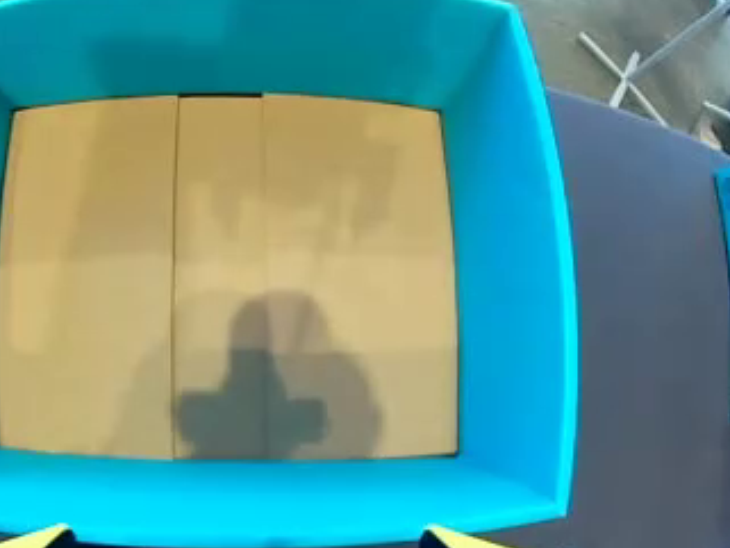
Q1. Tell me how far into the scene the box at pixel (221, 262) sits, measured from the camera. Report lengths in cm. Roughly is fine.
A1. 33

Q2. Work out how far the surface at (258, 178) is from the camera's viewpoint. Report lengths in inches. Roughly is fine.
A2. 14

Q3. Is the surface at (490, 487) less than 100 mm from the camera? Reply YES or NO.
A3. NO

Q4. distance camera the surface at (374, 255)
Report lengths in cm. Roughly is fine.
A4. 36

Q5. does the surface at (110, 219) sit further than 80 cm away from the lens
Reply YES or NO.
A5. NO

